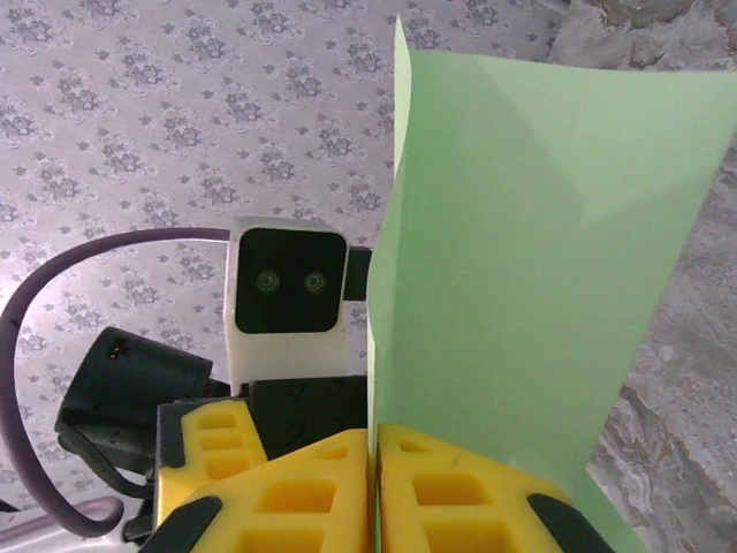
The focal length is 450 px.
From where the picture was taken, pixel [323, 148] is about 61.2 cm away.
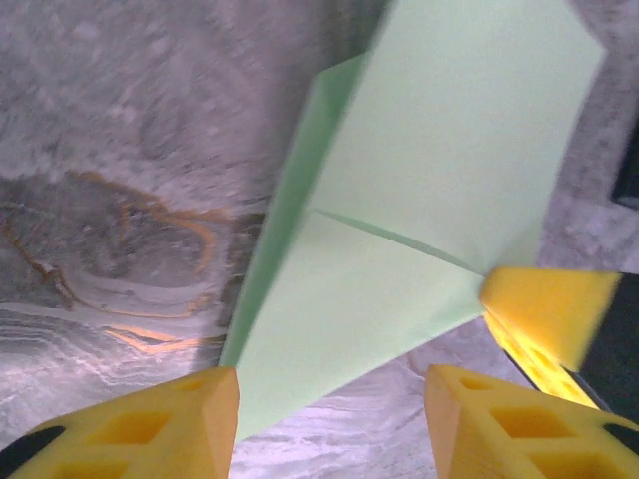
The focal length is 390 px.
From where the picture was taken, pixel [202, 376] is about 8.3 cm away.
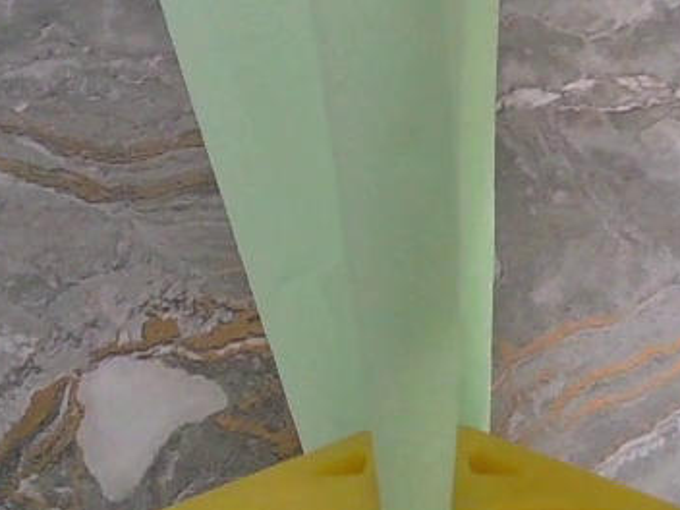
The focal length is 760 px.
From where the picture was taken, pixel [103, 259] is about 12.0 cm away.
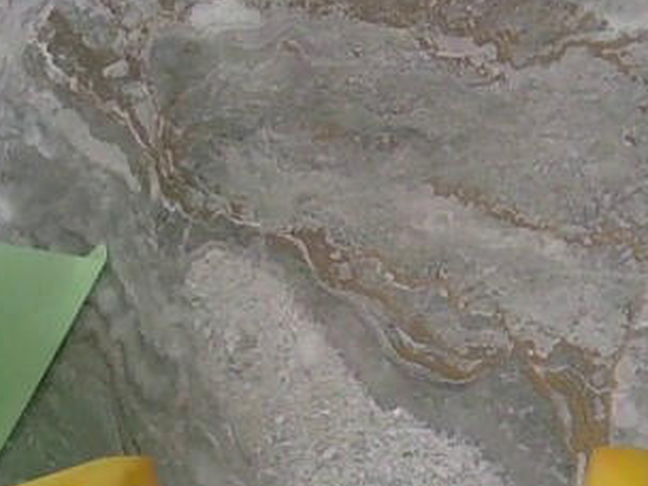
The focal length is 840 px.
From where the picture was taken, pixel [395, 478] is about 26.1 cm away.
